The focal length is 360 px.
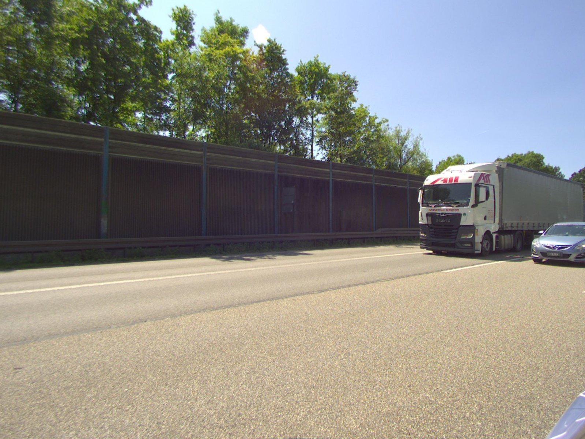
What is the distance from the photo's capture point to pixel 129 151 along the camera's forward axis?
14353 millimetres

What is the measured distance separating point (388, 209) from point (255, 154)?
10863mm

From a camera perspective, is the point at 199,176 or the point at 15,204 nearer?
the point at 15,204

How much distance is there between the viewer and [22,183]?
12.2 metres

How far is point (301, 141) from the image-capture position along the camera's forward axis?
27.3 metres

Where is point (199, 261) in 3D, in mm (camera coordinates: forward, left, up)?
(12338, 3137, -1371)

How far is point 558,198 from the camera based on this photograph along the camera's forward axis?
20.6 meters

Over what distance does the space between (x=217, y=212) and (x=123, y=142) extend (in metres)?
4.71

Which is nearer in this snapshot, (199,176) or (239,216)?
(199,176)

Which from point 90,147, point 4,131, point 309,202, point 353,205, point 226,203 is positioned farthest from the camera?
point 353,205

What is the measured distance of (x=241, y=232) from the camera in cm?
1736

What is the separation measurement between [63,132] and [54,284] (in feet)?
23.5

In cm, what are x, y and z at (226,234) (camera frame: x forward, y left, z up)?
(1680, 304, -67)

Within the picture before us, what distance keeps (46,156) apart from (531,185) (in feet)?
68.4

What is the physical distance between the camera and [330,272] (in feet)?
32.5

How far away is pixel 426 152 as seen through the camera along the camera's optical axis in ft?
143

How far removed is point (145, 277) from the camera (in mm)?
9124

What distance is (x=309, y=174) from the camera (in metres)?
20.3

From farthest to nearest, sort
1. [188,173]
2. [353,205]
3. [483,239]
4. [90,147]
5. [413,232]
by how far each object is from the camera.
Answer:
[413,232] → [353,205] → [188,173] → [483,239] → [90,147]

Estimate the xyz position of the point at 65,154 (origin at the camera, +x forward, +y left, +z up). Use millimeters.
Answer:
(12961, 7989, 2207)

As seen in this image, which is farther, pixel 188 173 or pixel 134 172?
pixel 188 173

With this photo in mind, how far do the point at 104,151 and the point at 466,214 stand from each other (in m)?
14.3

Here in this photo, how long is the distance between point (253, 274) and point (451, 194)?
1158 cm
